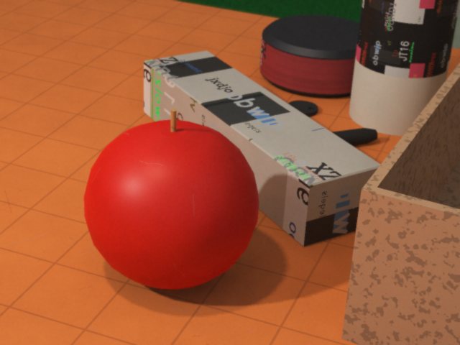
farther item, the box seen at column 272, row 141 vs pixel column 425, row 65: Pixel column 425, row 65.
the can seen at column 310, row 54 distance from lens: 609 millimetres.
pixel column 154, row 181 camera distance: 378 millimetres.
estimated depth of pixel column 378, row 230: 361 millimetres.
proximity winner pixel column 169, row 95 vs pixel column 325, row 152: Pixel column 325, row 152.
